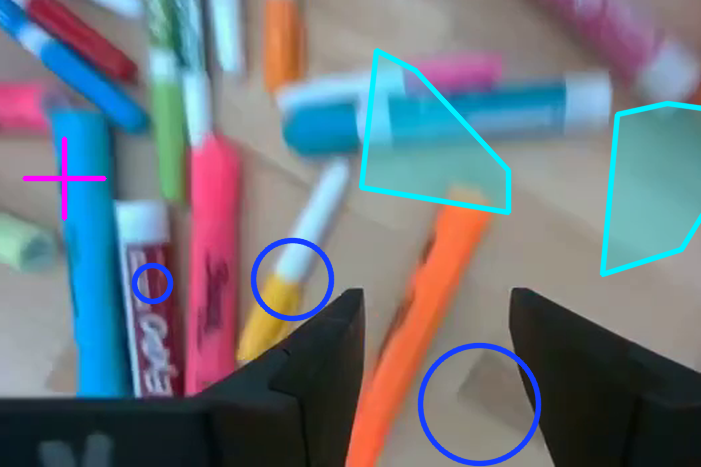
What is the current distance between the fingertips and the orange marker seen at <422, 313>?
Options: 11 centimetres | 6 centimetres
6 centimetres
